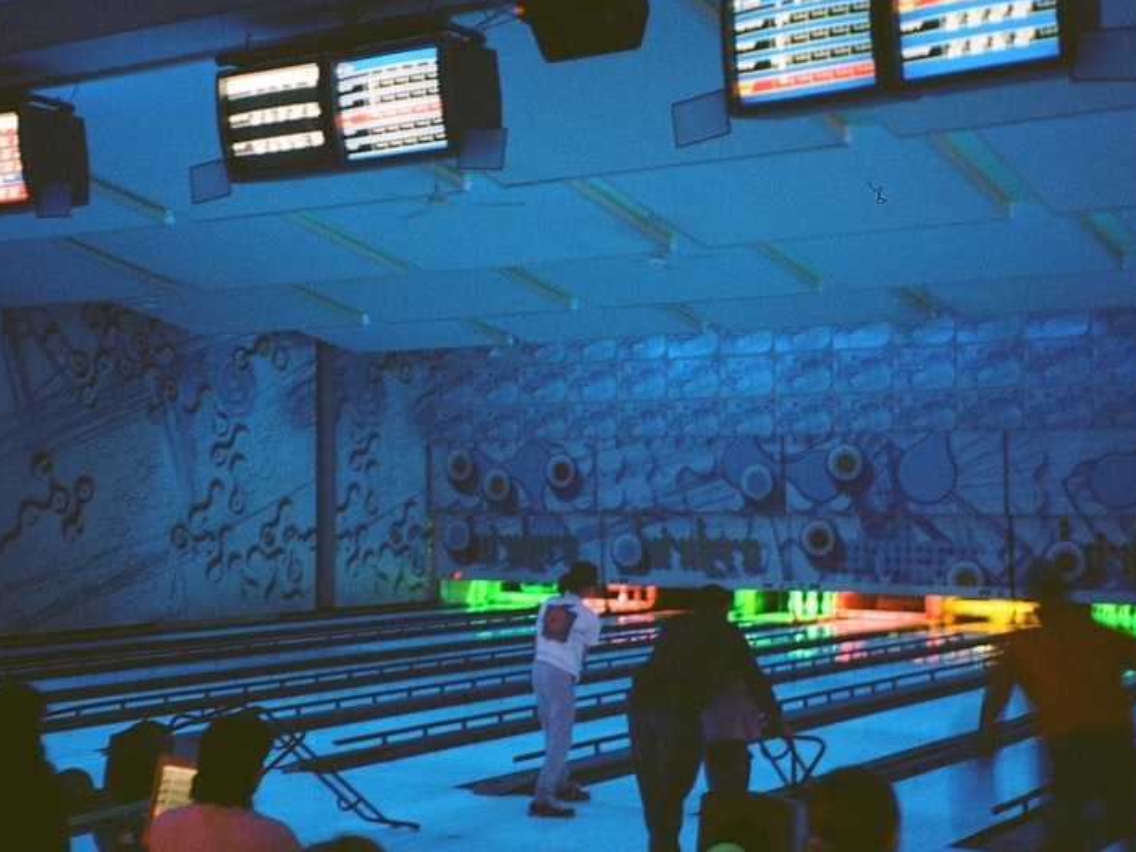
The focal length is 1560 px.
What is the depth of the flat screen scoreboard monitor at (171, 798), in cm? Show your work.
Endpoints: (168, 754), (147, 843)
Actual size ≈ 22.3 cm
Size in the image = √((168 - 147)² + (843 - 754)²) = 91 px
Depth = focal length × actual size / size in the image = 1560 × 22.3 / 91 = 382.3 cm
